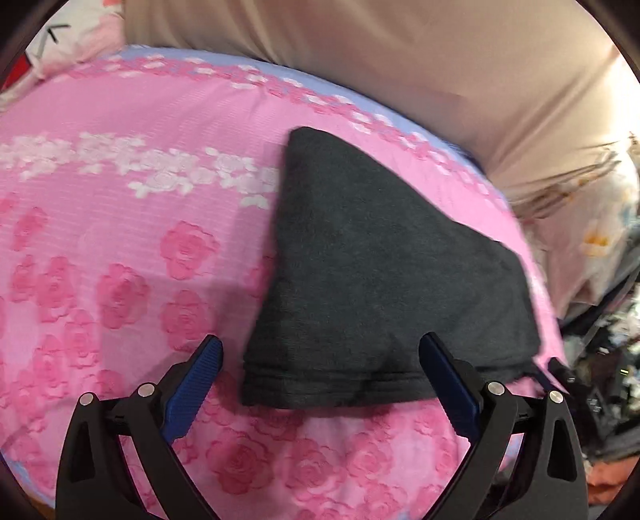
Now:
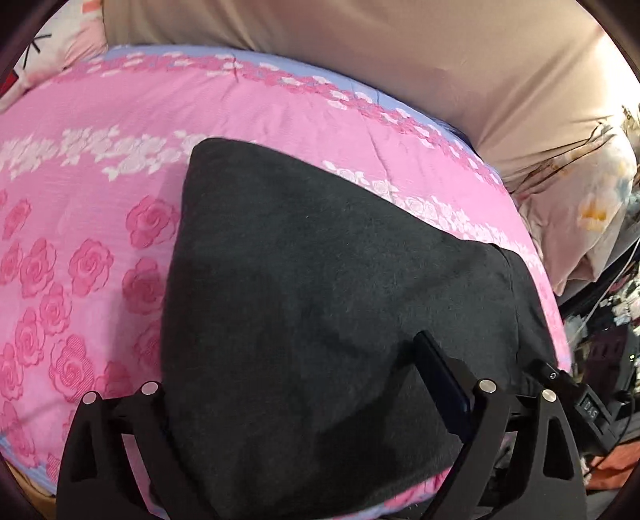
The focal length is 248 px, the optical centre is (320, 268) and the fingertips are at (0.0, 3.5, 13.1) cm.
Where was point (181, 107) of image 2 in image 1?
[209, 121]
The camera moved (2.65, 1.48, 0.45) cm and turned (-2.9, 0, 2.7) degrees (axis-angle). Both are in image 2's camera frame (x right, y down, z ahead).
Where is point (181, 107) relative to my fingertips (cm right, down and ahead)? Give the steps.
Match in image 1: (209, 121)
Lens distortion: too large to triangulate
Depth by eye ≈ 18.6 cm
Right of the camera ≈ -14.5 cm
Down from the camera ≈ -16.7 cm
From the fingertips = (right, down, depth) - fingertips = (-14.5, -16.7, 18.6) - (0.0, 3.5, 13.1) = (-14.5, -20.2, 5.5) cm
Between the fingers? no
